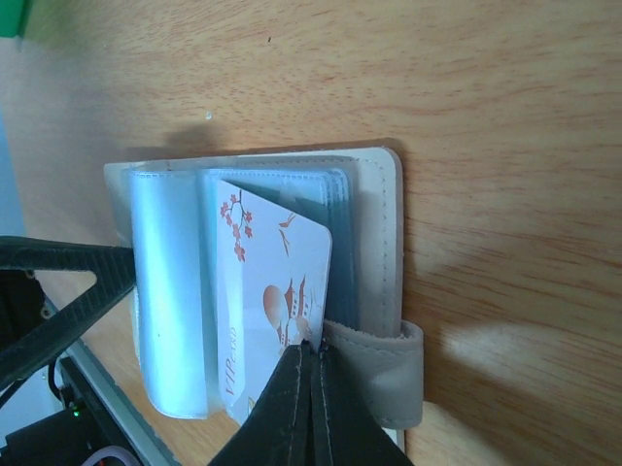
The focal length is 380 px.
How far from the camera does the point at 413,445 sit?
3.83 inches

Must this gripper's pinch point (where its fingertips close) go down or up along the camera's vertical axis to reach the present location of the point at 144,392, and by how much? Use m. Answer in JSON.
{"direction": "down", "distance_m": 0.075}

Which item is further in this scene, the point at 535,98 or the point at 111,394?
the point at 111,394

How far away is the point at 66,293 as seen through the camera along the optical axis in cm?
37.4

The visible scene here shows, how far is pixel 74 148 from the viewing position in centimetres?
25.8

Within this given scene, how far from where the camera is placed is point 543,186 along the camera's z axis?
65 mm

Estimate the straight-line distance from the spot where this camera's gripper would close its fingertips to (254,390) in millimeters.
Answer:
31

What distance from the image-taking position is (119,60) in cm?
17.9

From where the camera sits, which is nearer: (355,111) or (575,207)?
(575,207)

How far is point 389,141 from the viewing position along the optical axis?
0.09 meters

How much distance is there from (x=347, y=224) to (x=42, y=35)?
0.29 m

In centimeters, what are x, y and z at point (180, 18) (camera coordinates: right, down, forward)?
(-4.6, -7.6, 13.6)

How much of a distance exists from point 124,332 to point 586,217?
0.27 m

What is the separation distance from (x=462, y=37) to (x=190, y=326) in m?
0.12

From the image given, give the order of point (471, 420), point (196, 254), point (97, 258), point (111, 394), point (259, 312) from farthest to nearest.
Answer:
point (111, 394) > point (97, 258) > point (196, 254) > point (259, 312) > point (471, 420)

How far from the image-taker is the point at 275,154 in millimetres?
112

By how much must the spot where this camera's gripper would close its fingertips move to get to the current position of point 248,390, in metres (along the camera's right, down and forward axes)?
(-0.020, 0.017, 0.025)

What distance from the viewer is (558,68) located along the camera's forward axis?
0.199ft

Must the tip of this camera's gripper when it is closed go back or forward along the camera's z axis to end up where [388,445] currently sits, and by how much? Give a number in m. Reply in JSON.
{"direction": "back", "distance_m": 0.043}

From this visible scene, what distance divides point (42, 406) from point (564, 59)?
74.7 centimetres

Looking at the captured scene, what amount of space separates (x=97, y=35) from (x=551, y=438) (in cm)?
24.0

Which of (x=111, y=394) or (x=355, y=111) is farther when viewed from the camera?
(x=111, y=394)

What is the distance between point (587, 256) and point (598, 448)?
0.04 meters

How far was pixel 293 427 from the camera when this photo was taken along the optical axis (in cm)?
6.0

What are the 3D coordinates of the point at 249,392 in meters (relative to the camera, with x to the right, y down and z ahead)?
(-0.019, 0.051, 0.120)

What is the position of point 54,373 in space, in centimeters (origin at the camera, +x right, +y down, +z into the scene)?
(-28.3, 16.0, 42.1)

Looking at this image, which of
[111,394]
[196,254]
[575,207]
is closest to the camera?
[575,207]
